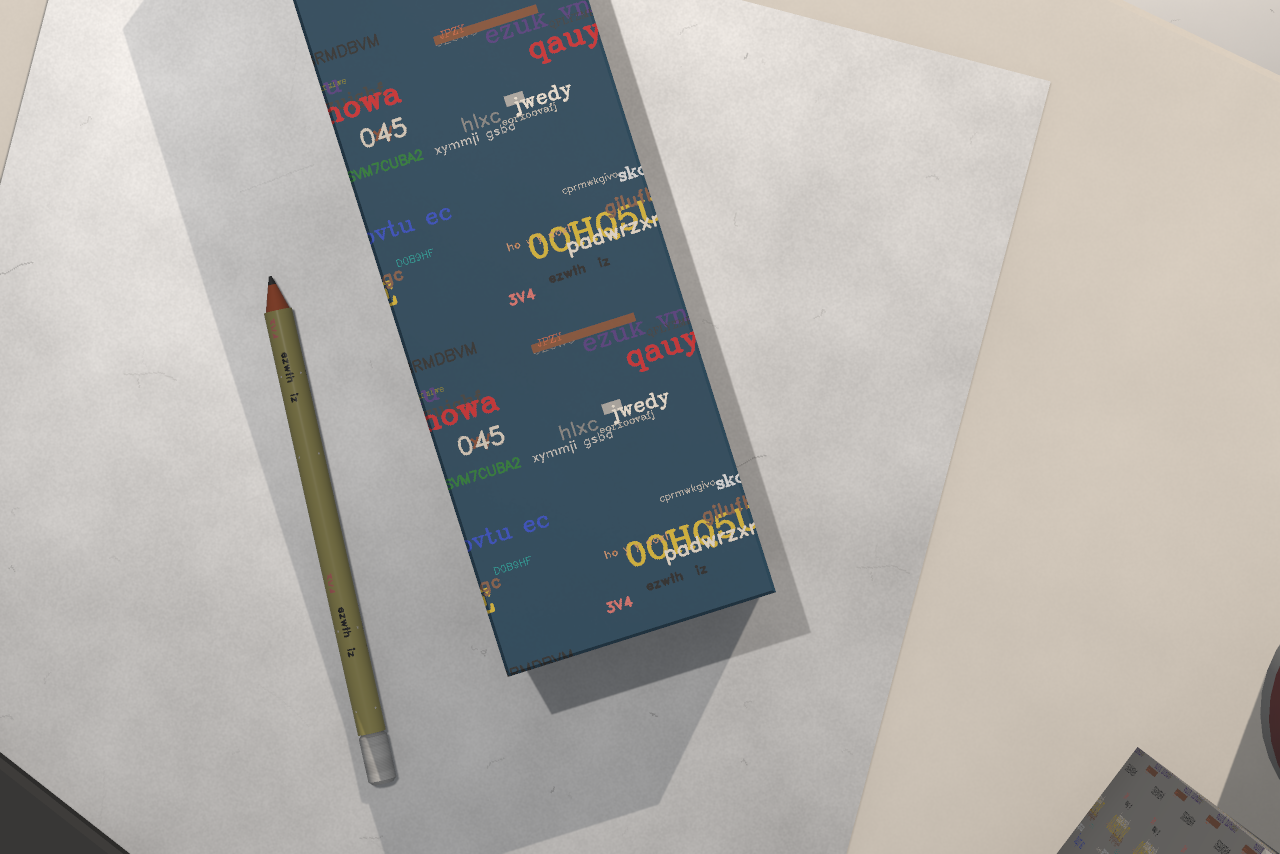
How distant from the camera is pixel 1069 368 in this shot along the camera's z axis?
98.8 cm

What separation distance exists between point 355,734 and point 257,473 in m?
0.07

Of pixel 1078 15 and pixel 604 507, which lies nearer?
pixel 604 507

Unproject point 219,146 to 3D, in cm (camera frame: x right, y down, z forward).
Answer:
(-10.9, -7.3, 98.7)

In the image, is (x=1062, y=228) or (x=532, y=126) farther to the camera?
(x=1062, y=228)

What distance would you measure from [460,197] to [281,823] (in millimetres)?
180

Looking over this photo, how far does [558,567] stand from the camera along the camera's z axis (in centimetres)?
92.1

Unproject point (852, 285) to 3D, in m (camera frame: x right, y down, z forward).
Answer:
(0.055, -0.037, 0.986)

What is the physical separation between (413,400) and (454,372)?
0.225ft

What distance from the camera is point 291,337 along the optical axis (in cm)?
98.0

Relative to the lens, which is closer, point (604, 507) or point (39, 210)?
point (604, 507)

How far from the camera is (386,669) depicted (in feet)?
3.24

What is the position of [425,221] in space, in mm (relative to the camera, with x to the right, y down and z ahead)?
(-52, -50, 920)

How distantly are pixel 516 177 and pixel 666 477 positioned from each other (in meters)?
0.08

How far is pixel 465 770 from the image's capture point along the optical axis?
98.8 cm

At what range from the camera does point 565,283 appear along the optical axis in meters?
0.92

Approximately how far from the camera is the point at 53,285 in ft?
3.24

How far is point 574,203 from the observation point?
3.017 feet

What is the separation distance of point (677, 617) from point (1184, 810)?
132 mm

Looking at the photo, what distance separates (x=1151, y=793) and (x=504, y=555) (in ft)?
0.55

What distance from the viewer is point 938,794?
990mm
